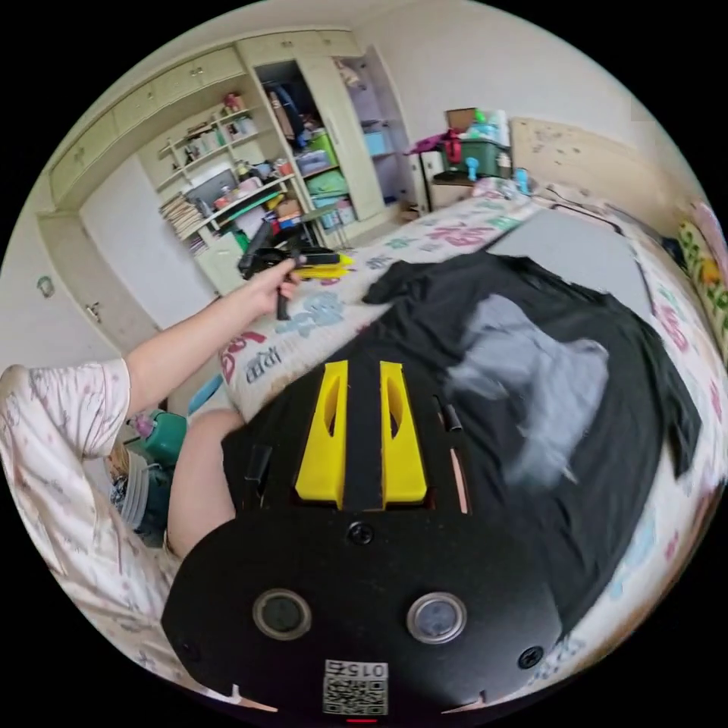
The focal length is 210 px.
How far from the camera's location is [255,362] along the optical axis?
0.46 meters

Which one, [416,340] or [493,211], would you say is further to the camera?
[493,211]

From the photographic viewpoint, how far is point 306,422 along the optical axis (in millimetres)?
82

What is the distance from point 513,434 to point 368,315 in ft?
1.13

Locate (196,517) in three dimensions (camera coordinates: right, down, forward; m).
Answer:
(-0.307, 0.271, 0.264)

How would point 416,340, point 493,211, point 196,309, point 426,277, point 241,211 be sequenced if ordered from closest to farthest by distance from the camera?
point 416,340
point 426,277
point 493,211
point 241,211
point 196,309

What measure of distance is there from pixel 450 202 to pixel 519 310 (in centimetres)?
183.0

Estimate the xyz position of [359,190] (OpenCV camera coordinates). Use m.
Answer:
(-0.058, -2.087, 2.001)

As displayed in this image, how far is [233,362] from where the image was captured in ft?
1.61

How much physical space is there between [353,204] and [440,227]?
202.5 cm

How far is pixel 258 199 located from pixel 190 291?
1.27m

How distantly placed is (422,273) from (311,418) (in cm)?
47.9

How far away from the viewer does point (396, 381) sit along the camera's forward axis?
0.10 m

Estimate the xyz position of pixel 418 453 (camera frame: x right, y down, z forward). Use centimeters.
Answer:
(1.9, 2.9, 7.0)

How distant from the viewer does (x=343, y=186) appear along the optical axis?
1888 mm

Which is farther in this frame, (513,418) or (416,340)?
(416,340)

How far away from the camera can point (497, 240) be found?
0.53m

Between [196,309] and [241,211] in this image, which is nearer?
[241,211]

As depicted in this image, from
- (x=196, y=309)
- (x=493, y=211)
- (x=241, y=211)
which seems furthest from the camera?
(x=196, y=309)

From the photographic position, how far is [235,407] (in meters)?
0.43

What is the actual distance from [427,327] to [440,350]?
0.06 meters

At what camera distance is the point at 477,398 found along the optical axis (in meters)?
0.26

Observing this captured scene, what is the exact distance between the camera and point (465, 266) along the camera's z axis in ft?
1.47
